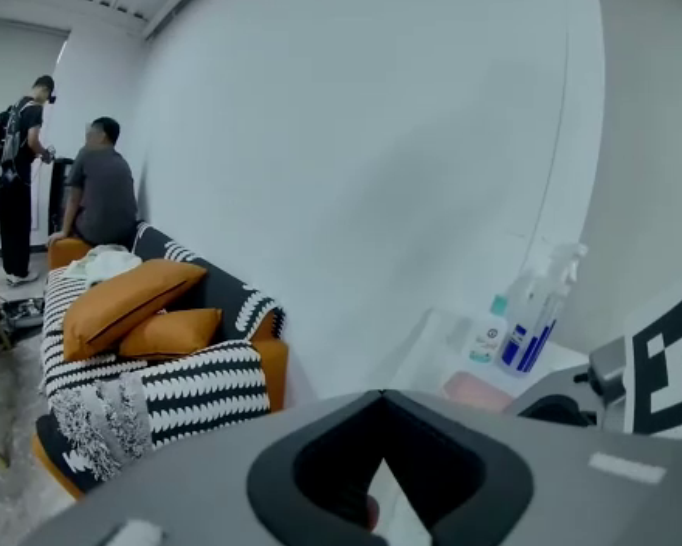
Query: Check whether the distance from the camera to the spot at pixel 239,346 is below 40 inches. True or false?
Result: true
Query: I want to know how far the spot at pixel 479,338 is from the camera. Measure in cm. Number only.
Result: 33.5
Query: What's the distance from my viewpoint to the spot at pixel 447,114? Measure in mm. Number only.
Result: 425
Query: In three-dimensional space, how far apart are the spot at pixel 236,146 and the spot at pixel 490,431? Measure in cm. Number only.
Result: 101.5
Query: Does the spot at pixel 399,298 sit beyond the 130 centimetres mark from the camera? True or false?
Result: false
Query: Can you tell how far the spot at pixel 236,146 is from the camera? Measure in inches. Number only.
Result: 31.7
